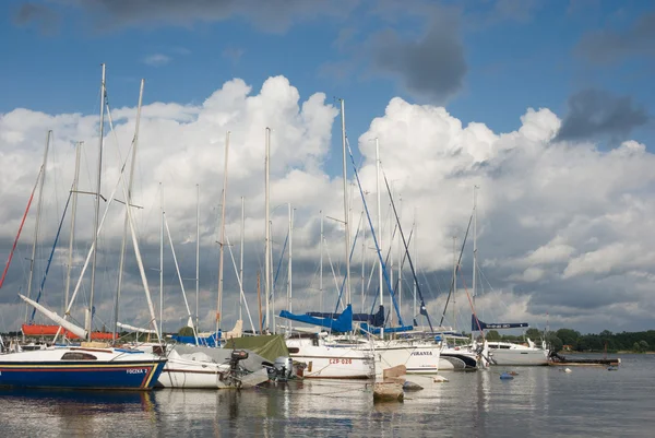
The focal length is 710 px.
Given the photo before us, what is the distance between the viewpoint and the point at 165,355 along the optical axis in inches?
1603

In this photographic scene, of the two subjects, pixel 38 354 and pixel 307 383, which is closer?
pixel 38 354

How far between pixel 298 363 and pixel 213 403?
18790 mm

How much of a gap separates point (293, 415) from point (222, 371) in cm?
1273

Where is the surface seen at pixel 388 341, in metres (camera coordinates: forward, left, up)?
(59.03, -5.01, -10.11)

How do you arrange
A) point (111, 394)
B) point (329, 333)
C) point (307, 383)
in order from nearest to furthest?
point (111, 394), point (307, 383), point (329, 333)

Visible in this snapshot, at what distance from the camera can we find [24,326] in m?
56.2

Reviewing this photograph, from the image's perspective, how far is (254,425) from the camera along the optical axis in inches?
1045

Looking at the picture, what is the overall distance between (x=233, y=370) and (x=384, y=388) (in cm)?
1056

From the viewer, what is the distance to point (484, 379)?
6131 cm

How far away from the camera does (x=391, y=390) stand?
1399 inches

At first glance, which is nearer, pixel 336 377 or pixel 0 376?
pixel 0 376

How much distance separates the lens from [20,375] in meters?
39.8

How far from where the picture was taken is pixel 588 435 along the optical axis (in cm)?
2500

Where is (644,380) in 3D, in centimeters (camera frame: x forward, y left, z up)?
(6681, -2967, -1511)

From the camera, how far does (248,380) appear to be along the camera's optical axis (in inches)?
1684

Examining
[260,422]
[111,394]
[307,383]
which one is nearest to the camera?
[260,422]

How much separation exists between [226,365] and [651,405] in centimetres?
2357

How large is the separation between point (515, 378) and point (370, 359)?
18004 mm

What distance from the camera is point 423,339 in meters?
62.2

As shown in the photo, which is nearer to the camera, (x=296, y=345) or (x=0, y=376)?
(x=0, y=376)

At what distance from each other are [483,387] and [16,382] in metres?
30.5

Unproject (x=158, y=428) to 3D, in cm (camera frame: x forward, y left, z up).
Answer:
(2541, 600, -746)
